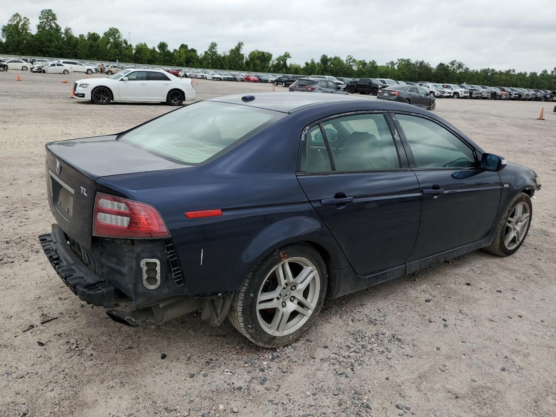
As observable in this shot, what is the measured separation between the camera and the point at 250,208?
2.80 m

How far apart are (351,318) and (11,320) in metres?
2.44

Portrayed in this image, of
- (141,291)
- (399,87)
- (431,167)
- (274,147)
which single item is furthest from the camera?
(399,87)

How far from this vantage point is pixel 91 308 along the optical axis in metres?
3.55

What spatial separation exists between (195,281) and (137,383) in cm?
73

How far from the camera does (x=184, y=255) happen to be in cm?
257

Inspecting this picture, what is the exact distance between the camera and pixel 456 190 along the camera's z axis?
13.1 ft

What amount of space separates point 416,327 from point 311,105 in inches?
71.6

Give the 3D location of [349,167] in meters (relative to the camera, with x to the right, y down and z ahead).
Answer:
(0.51, -0.29, 3.38)

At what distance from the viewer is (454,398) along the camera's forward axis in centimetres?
281

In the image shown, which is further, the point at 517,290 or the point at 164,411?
the point at 517,290

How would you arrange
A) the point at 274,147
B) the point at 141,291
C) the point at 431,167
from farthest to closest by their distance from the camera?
the point at 431,167 > the point at 274,147 > the point at 141,291

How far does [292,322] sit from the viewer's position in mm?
3250

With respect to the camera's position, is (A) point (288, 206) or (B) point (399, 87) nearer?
(A) point (288, 206)

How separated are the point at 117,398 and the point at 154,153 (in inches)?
60.5

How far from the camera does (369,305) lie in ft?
12.8

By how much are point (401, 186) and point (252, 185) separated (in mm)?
1312

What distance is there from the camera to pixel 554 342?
3.46 metres

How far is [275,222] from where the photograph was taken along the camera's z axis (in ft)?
9.46

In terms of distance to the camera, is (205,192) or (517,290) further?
(517,290)

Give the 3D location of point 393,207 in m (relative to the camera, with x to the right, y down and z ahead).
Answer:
(0.85, -0.01, 3.52)

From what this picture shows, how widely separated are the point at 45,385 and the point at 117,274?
2.57 feet

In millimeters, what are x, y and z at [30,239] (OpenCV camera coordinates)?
(-2464, 305, 4754)
